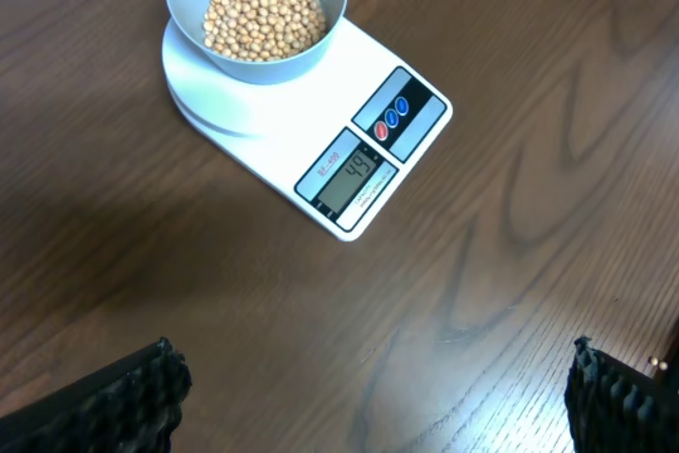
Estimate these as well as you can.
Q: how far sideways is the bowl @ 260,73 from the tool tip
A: 0.082 m left
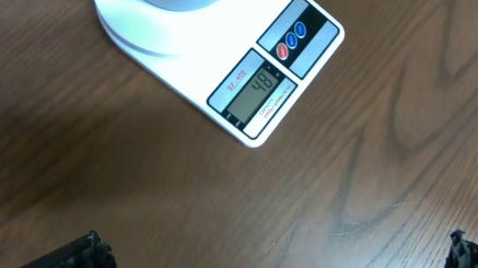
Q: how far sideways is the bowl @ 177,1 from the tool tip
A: 0.080 m left
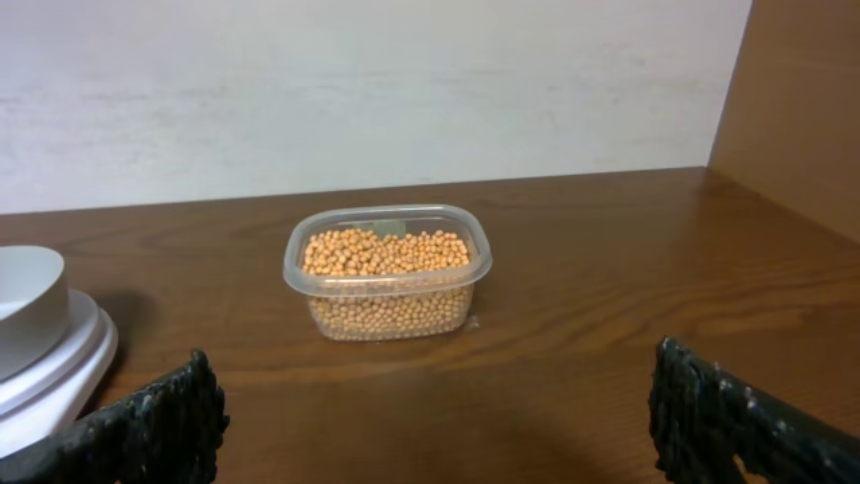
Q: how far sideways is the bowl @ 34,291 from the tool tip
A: 0.251 m left
